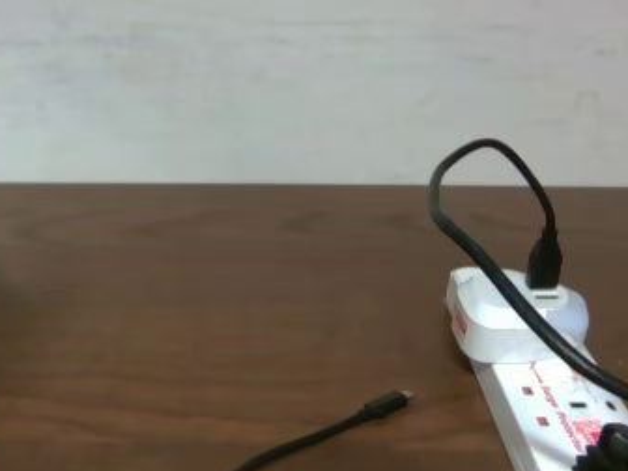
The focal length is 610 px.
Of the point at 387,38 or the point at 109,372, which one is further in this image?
the point at 387,38

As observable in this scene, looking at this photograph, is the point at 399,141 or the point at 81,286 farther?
the point at 399,141

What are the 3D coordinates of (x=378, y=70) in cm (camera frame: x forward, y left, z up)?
(58.2, -5.9, 15.4)

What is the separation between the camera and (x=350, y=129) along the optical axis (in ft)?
1.984

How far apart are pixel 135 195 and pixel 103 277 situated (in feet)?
0.512

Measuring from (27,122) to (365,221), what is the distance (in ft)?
1.121

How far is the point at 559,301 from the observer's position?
0.346m

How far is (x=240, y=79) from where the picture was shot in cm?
57.8

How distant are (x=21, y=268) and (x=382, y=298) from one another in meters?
0.279

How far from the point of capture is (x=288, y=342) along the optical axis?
15.35 inches

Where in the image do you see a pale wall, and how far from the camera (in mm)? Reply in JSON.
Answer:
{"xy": [275, 51], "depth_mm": 570}

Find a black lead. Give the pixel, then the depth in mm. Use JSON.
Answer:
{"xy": [544, 260], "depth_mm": 348}

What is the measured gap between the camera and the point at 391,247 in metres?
0.511

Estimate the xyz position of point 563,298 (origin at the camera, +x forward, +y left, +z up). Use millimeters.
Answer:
(347, -139, -35)

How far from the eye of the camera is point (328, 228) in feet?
1.757

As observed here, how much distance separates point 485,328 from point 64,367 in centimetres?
25.1

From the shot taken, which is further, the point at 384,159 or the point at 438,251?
the point at 384,159

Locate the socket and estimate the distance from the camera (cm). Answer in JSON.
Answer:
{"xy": [546, 413], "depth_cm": 31.1}

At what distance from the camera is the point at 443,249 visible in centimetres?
51.1

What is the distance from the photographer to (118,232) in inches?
20.40

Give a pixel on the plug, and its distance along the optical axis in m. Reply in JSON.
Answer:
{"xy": [387, 402], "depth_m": 0.337}
